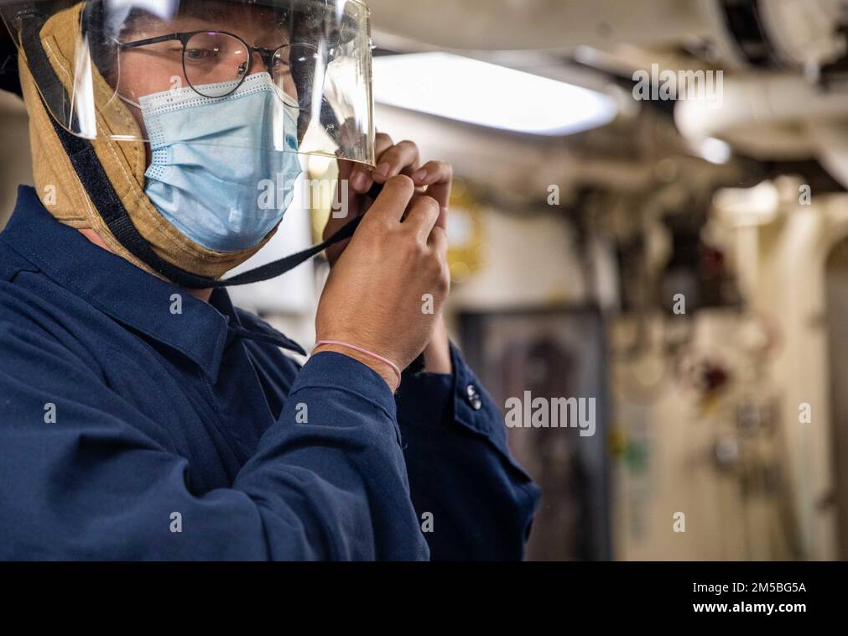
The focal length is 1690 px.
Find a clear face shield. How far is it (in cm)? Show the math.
Location: (200, 59)
Endpoints: (9, 30), (369, 83)
Size in pixels = √((369 - 9)² + (83 - 30)²) = 364 px
True size ≈ 24.4 cm
Depth = focal length · true size / size in pixels = 1690 · 24.4 / 364 = 113.3 cm
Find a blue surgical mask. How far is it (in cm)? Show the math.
Location: (223, 161)
Endpoints: (219, 251), (227, 83)
Size in pixels = √((227 - 219)² + (251 - 83)²) = 168 px
True size ≈ 11.3 cm
Depth = focal length · true size / size in pixels = 1690 · 11.3 / 168 = 113.7 cm
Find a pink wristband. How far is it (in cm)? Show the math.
Location: (365, 352)
Endpoints: (320, 341), (400, 372)
Size in pixels = √((400 - 320)² + (372 - 341)²) = 86 px
True size ≈ 5.6 cm
Depth = focal length · true size / size in pixels = 1690 · 5.6 / 86 = 110.0 cm
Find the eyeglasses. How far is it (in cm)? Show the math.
Location: (231, 59)
Endpoints: (117, 47), (316, 66)
Size in pixels = √((316 - 117)² + (66 - 47)²) = 200 px
True size ≈ 13.4 cm
Depth = focal length · true size / size in pixels = 1690 · 13.4 / 200 = 113.2 cm
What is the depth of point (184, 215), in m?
1.139
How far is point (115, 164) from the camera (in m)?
1.139
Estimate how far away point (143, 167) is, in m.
1.142
